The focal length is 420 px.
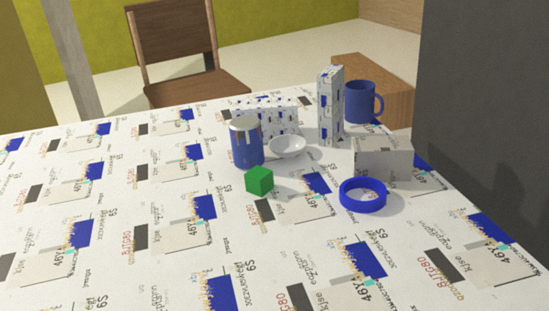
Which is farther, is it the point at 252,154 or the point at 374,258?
the point at 252,154

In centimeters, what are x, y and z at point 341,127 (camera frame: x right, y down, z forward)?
(17.0, -7.0, 108.1)

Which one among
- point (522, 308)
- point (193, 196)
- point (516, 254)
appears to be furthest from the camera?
point (193, 196)

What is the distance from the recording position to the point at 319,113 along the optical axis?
3.318 ft

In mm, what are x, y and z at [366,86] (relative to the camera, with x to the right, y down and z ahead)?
(250, -188, 1161)

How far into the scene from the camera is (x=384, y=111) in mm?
2412

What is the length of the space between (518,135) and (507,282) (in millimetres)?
594

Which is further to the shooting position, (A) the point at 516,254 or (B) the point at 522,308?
(A) the point at 516,254

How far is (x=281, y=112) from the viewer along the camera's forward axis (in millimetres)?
1063

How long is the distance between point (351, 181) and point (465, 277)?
0.289 metres

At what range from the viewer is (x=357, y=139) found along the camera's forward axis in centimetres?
91.3

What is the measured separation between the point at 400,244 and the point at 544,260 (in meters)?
0.623

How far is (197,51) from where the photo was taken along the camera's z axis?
218.3 cm

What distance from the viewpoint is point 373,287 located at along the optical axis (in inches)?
26.02

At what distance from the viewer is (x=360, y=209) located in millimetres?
815

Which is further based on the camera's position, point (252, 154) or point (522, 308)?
point (252, 154)

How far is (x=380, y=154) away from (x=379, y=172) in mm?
43

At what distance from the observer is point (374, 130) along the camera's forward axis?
1.105 metres

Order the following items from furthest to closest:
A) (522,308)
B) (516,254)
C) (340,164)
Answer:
(340,164), (516,254), (522,308)

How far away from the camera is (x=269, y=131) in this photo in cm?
109.0

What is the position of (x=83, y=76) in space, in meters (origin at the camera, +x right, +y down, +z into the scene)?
(-1.145, -0.471, 2.542)

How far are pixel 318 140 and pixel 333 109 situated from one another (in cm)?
9.5

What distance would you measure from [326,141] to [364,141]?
153mm
